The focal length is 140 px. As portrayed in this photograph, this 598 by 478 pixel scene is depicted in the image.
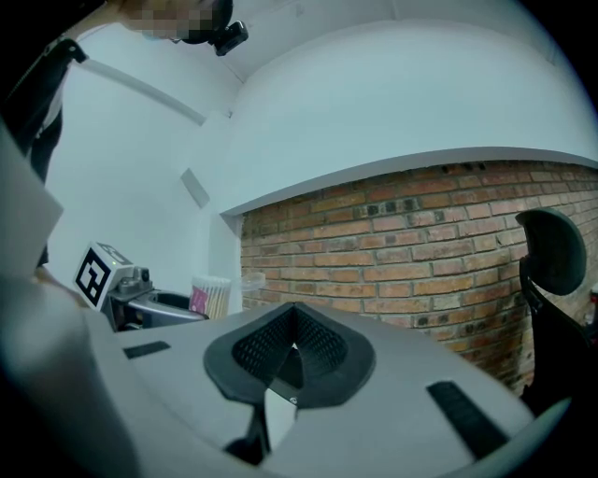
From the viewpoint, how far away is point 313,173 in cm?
45.9

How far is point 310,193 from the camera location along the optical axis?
24.60 inches

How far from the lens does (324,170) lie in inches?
17.29

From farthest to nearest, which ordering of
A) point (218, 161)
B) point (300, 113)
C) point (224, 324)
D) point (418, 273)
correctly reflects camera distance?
1. point (218, 161)
2. point (300, 113)
3. point (418, 273)
4. point (224, 324)

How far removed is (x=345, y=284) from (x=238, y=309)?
62.8 centimetres

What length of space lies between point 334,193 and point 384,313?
0.496 m

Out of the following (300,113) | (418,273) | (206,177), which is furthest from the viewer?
(206,177)

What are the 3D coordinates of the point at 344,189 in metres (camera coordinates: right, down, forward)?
(0.191, -0.195, 0.548)

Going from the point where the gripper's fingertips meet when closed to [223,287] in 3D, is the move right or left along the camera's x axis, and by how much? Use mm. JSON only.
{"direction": "left", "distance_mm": 83}

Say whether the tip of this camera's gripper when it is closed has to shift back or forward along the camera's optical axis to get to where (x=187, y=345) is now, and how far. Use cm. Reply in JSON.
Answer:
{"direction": "back", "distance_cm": 6.2}

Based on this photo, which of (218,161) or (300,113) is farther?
(218,161)

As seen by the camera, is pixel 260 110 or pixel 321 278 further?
pixel 260 110

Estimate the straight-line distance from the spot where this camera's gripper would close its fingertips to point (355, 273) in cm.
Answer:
44.5

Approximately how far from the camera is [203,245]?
26.80 inches

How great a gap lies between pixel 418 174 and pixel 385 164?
176 mm

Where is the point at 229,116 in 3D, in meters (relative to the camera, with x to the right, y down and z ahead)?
(-0.570, -1.002, 0.892)

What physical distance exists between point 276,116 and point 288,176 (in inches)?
16.82

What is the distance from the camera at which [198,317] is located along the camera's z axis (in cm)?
12.2

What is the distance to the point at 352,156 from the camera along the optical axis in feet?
1.295

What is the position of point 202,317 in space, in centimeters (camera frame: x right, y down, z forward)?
(-10.5, 9.0, 12.5)

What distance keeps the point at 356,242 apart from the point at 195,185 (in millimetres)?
858

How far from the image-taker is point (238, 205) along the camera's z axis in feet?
2.139

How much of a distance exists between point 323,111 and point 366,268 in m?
0.648

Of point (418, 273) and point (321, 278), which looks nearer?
point (418, 273)

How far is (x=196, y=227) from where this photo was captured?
0.736m

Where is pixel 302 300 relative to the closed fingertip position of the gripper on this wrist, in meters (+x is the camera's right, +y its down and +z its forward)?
(0.026, 0.222, 0.468)

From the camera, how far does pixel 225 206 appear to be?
2.300 feet
